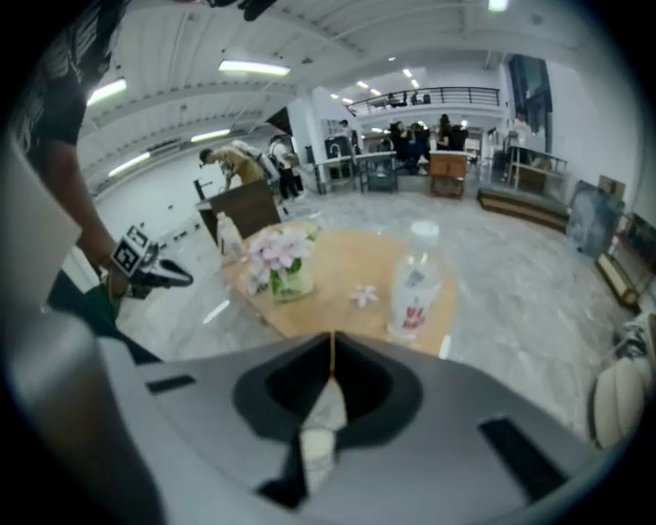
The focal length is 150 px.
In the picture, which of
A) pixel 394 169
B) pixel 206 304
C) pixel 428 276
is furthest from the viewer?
pixel 394 169

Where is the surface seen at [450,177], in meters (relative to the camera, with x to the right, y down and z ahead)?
(1.873, -1.275, 1.938)

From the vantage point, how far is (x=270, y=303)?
1.403 ft

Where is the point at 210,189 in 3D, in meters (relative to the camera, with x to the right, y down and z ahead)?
(-4.418, -2.490, 4.444)

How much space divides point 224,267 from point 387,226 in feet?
5.195

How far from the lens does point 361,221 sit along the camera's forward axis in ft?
6.189

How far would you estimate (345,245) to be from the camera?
2.032 feet

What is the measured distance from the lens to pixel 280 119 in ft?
12.855

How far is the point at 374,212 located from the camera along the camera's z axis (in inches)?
81.17

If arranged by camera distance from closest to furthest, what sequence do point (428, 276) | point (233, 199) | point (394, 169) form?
point (428, 276), point (233, 199), point (394, 169)

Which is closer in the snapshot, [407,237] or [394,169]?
[407,237]

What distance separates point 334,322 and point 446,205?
2497mm

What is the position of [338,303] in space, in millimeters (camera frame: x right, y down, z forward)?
(16, 116, 388)

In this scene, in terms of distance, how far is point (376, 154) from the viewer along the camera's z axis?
2520 millimetres

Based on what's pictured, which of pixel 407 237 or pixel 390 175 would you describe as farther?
pixel 390 175

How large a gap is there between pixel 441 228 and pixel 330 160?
9.066 ft

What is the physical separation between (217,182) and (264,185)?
218.52 inches

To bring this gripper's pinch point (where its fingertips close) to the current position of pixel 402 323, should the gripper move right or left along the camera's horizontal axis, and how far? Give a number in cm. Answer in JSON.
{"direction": "right", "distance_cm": 12.7}

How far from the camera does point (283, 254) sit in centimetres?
30.4

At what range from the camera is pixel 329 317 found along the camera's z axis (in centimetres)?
35.7

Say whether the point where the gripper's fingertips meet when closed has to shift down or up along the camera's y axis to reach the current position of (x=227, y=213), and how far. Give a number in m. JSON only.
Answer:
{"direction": "up", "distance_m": 0.352}

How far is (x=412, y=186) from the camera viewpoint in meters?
2.686

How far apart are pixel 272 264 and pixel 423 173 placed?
3.379 metres

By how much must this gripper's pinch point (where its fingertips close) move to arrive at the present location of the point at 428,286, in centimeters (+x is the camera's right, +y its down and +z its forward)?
(13.7, -1.4, 8.1)

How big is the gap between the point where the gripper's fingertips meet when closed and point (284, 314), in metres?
0.321

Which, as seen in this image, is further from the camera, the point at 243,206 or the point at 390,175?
the point at 390,175

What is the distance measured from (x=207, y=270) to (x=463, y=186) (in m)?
4.075
